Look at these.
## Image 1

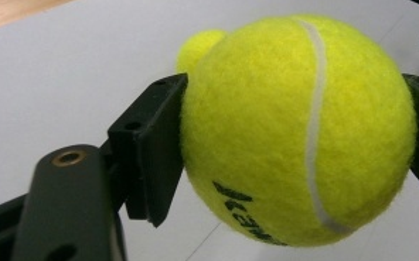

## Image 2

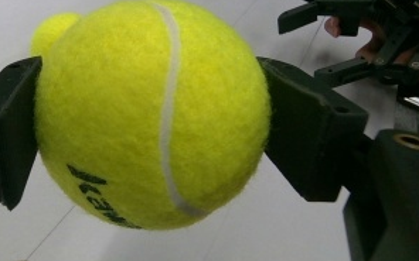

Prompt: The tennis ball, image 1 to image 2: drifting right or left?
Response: Left

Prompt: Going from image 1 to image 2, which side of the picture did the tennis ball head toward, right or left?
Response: Left

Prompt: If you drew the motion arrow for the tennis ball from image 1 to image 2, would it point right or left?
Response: Left

